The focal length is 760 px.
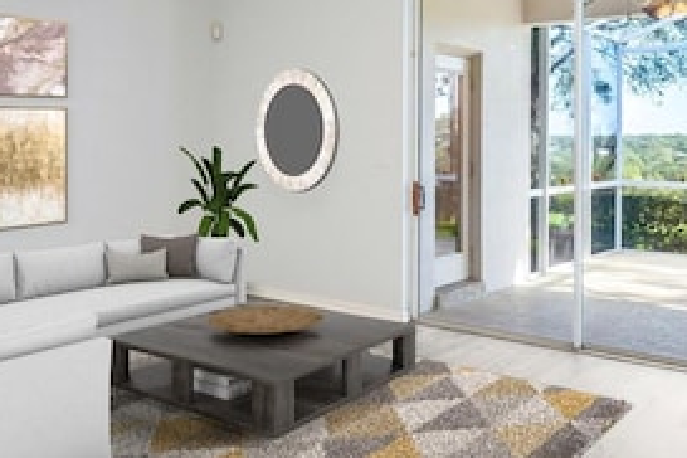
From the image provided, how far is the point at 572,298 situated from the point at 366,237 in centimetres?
155

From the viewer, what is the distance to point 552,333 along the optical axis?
4.96 metres

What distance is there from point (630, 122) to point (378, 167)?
1819mm

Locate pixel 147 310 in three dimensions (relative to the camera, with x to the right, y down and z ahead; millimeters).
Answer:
(-1068, 432, 4315)

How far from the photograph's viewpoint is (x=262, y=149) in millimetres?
6260

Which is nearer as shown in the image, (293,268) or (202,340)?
(202,340)

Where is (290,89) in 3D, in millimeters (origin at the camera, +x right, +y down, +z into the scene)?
(-412, -1132, 6014)

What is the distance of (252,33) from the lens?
626 cm

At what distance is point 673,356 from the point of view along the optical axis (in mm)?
4377

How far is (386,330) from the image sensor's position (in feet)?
12.9

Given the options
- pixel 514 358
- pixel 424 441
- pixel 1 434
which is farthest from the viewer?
pixel 514 358

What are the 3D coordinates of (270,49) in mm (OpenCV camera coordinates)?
(-589, -1490, 6140)

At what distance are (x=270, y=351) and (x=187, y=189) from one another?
10.4ft

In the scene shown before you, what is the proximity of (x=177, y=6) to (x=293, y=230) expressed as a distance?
2091 millimetres

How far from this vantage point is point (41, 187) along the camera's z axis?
5399mm

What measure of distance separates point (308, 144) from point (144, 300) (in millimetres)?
2097

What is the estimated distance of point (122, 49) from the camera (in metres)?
5.84

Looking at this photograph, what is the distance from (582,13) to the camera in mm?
4486

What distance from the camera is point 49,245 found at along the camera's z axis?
548cm

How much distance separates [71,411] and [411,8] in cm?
361

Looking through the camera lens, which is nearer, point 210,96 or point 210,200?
point 210,200

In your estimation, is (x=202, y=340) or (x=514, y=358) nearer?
(x=202, y=340)

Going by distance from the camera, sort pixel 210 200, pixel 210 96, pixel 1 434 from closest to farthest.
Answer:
pixel 1 434 → pixel 210 200 → pixel 210 96
